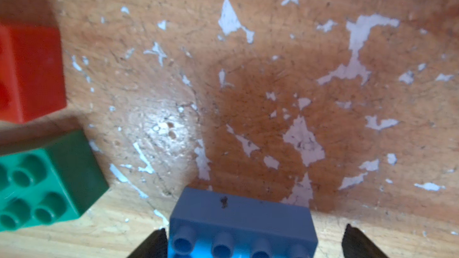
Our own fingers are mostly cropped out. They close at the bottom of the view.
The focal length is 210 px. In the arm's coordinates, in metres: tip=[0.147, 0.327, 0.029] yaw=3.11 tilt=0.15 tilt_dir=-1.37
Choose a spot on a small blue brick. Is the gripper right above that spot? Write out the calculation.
Small blue brick: at (246, 241)
Going straight down, the gripper lands at: (257, 240)
Offset right in the picture ≈ -0.004 m
Offset up in the picture ≈ 0.005 m
Picture right, in the arm's axes = (cos(yaw), sin(yaw)) = (cos(3.11), sin(3.11)) = (-1.000, 0.032)
Picture up, in the arm's axes = (-sin(yaw), cos(yaw)) = (-0.032, -1.000)
Move = offset right × picture right + offset up × picture up = -0.004 × (-1.000, 0.032) + 0.005 × (-0.032, -1.000) = (0.004, -0.005) m
Goal = tip + move = (0.147, 0.327) + (0.004, -0.005) = (0.151, 0.322) m
Length of the move = √(0.004² + (-0.005)²) = 0.006 m
Lined up (within 0.02 m)? 0.006 < 0.02, so yes
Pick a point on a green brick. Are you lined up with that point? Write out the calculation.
Green brick: at (35, 182)
Going straight down, the gripper lands at: (257, 240)
Offset right in the picture ≈ -0.087 m
Offset up in the picture ≈ 0.029 m
Picture right, in the arm's axes = (cos(yaw), sin(yaw)) = (cos(3.11), sin(3.11)) = (-1.000, 0.032)
Picture up, in the arm's axes = (-sin(yaw), cos(yaw)) = (-0.032, -1.000)
Move = offset right × picture right + offset up × picture up = -0.087 × (-1.000, 0.032) + 0.029 × (-0.032, -1.000) = (0.086, -0.032) m
Goal = tip + move = (0.147, 0.327) + (0.086, -0.032) = (0.233, 0.295) m
Length of the move = √(0.086² + (-0.032)²) = 0.092 m
Lined up (within 0.02 m)? 0.092 ≥ 0.02, so no
